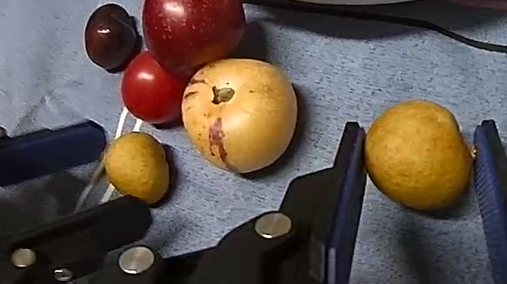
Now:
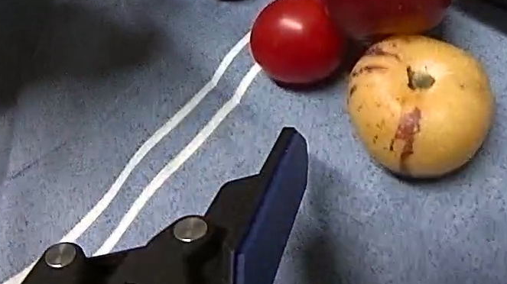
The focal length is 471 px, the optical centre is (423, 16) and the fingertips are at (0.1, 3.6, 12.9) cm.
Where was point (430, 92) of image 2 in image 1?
[230, 102]
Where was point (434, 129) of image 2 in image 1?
[234, 131]
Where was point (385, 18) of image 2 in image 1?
[190, 54]
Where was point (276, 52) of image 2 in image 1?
[139, 103]
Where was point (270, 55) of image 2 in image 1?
[137, 106]
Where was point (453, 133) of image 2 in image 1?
[251, 131]
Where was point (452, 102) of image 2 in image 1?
[245, 107]
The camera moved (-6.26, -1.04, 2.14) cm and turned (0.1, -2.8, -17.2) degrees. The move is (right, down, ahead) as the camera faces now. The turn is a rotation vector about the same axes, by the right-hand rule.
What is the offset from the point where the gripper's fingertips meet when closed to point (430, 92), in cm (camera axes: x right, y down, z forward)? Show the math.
Same point in image 1: (230, 102)
Lens distortion: too large to triangulate
Depth ≈ 12.1 cm
Right of the camera = (x - centre x) * depth / focal length = (430 - 423) * 12.1 / 471 = 0.2 cm
Down from the camera = (y - centre y) * depth / focal length = (92 - 16) * 12.1 / 471 = 2.0 cm
From the fingertips = (right, down, depth) - fingertips = (0.2, 2.0, 12.1) - (0.1, 3.6, 12.9) = (0.1, -1.6, -0.8) cm
If I closed now, would that point be between the fingertips? no
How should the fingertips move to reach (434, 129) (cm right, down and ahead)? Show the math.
Same point in image 1: (234, 131)
Lens distortion: too large to triangulate
Depth ≈ 11.6 cm
Right of the camera = (x - centre x) * depth / focal length = (434 - 423) * 11.6 / 471 = 0.3 cm
Down from the camera = (y - centre y) * depth / focal length = (129 - 16) * 11.6 / 471 = 2.8 cm
From the fingertips = (right, down, depth) - fingertips = (0.3, 2.8, 11.6) - (0.1, 3.6, 12.9) = (0.2, -0.8, -1.3) cm
If I closed now, would that point be between the fingertips? maybe
